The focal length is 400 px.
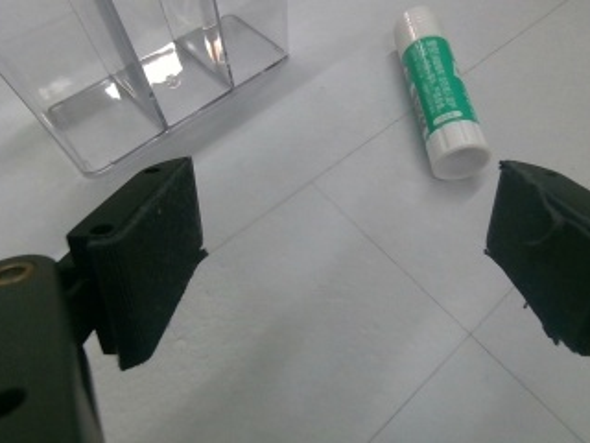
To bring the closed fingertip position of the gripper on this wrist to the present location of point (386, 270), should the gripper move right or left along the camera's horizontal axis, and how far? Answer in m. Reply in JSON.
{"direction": "right", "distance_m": 0.026}

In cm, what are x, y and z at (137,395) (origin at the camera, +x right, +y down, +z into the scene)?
(-5.5, 6.1, 14.3)

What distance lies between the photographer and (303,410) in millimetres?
138

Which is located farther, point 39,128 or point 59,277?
point 39,128

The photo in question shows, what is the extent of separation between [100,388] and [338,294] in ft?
0.302

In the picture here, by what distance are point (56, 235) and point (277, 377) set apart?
11.4 cm

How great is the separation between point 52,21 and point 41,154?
0.066 meters

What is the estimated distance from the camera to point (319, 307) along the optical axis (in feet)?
0.511

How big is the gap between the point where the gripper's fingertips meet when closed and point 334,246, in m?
0.063

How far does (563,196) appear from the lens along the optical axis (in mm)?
81

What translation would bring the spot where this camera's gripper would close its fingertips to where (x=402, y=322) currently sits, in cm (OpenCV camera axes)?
(3.0, 4.3, 4.4)

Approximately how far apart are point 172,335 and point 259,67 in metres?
0.151

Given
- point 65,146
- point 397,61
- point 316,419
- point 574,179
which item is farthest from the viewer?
point 397,61

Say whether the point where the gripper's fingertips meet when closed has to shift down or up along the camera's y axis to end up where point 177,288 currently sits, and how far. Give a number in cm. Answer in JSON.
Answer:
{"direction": "down", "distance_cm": 2.1}

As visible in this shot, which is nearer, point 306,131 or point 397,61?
point 306,131

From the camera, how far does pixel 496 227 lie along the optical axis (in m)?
0.100

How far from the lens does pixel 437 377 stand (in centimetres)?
14.0

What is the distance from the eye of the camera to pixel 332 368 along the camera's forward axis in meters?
0.144

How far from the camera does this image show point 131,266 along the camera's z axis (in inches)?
3.00

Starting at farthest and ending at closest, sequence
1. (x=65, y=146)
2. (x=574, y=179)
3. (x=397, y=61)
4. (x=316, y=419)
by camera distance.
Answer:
(x=397, y=61) > (x=65, y=146) > (x=574, y=179) > (x=316, y=419)

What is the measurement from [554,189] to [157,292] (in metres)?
0.089

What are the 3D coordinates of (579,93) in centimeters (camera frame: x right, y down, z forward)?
(15.4, -6.9, 20.5)

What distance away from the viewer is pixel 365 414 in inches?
5.35

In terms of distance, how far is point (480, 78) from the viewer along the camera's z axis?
21.4 cm

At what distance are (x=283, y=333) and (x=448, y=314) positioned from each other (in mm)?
64

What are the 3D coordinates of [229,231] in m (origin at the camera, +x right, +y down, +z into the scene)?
(-0.028, 0.004, 0.175)

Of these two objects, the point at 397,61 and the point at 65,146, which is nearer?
the point at 65,146
